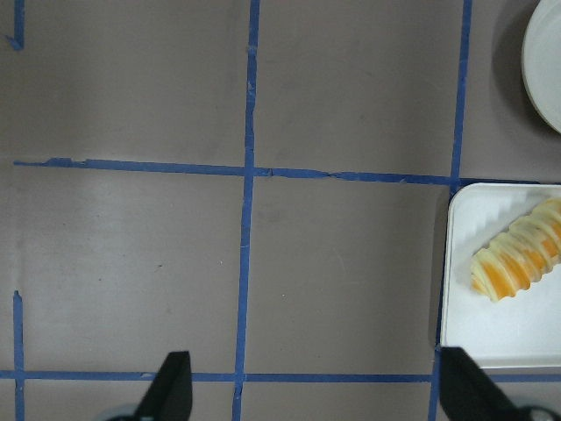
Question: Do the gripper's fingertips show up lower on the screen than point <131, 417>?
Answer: No.

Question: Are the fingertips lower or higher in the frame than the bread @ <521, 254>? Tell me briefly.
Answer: In the frame, the fingertips appear lower than the bread @ <521, 254>.

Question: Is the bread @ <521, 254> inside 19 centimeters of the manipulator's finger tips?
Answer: No

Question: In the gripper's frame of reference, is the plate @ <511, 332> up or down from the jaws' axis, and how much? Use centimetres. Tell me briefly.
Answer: Move the gripper 12.1 centimeters down.

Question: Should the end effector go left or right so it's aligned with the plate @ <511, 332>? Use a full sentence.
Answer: Compared with the jaws, the plate @ <511, 332> is off to the right.

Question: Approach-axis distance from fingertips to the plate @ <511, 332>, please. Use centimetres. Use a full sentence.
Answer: In the pointing direction, the distance still to close between the jaws and the plate @ <511, 332> is 31.8 centimeters.

